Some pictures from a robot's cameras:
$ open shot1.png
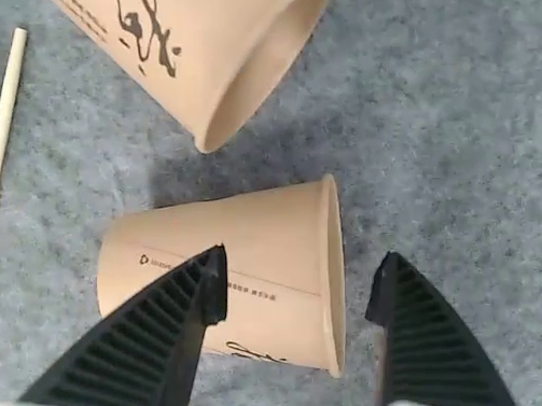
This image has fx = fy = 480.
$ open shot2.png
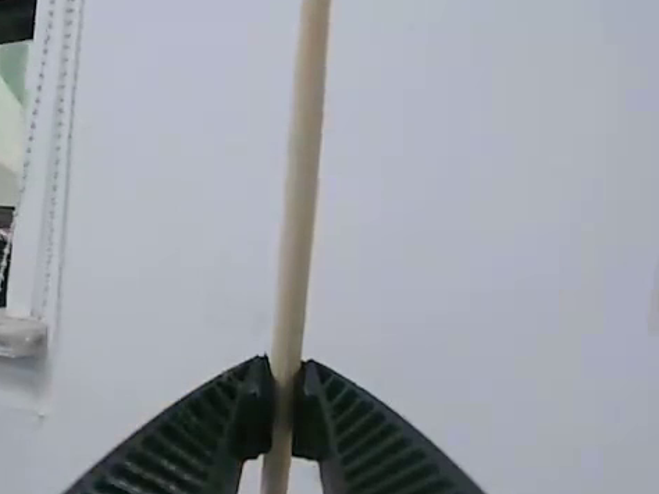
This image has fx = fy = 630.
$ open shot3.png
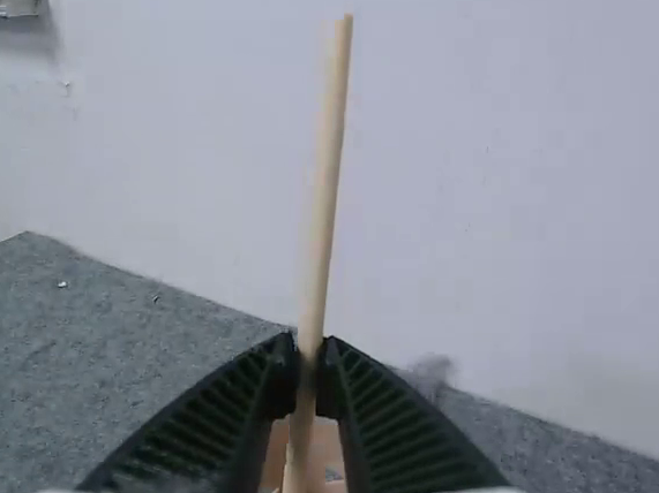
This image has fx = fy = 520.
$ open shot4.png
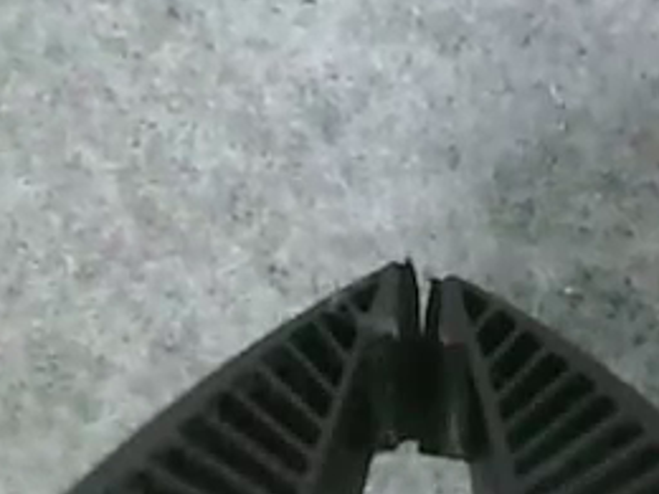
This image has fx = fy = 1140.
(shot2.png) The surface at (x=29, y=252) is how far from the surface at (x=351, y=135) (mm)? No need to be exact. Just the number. 388
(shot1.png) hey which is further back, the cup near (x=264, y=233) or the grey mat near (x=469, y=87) grey mat
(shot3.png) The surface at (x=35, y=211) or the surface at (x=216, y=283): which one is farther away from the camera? surface at (x=35, y=211)
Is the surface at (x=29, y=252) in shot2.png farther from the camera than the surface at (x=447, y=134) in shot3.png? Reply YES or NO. YES
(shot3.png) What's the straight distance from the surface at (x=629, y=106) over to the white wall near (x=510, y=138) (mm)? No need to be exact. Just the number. 67
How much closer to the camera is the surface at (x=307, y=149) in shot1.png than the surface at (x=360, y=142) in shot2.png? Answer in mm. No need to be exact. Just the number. 256
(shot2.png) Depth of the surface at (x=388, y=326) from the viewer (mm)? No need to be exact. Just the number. 466
